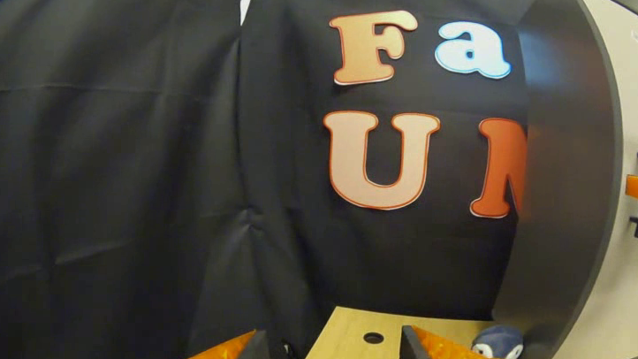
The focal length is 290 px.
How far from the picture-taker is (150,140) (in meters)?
0.604

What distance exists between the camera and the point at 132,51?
20.05 inches

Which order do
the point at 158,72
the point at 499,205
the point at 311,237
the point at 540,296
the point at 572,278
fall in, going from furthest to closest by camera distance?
1. the point at 311,237
2. the point at 499,205
3. the point at 158,72
4. the point at 540,296
5. the point at 572,278

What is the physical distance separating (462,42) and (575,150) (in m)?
0.594

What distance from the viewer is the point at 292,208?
3.082 feet

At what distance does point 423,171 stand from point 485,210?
0.223m

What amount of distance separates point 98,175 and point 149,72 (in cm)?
30.7

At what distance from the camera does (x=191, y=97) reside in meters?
0.709

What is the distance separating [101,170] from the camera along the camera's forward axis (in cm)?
48.4

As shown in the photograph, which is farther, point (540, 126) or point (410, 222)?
point (410, 222)

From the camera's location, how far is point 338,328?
2.392 ft

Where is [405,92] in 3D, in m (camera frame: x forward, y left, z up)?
(0.784, -0.247, 0.297)

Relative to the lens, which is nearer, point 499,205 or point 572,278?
point 572,278

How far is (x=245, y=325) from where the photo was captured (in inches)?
33.01

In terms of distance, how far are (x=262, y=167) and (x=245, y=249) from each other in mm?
303

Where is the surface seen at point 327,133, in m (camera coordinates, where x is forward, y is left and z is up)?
(0.867, -0.024, 0.158)

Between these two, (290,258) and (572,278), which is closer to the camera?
(572,278)

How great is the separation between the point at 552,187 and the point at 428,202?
403 millimetres

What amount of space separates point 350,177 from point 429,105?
341 millimetres

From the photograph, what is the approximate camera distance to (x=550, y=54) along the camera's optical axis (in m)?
0.369

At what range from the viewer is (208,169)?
0.787 metres

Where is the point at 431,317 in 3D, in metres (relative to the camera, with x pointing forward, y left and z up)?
(0.813, -0.380, -0.528)

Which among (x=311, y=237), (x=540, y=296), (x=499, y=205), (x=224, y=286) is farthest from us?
(x=311, y=237)
